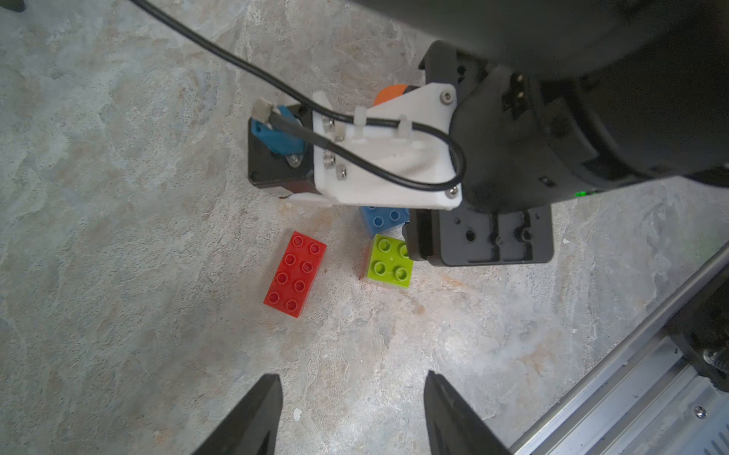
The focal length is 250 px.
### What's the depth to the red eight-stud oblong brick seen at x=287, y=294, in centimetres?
21 centimetres

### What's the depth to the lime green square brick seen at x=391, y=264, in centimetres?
20 centimetres

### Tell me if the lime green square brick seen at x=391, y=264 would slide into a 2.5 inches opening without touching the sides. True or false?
true

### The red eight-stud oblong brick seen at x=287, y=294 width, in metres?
0.03 metres

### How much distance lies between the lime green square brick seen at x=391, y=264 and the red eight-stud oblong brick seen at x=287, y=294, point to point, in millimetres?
89 millimetres

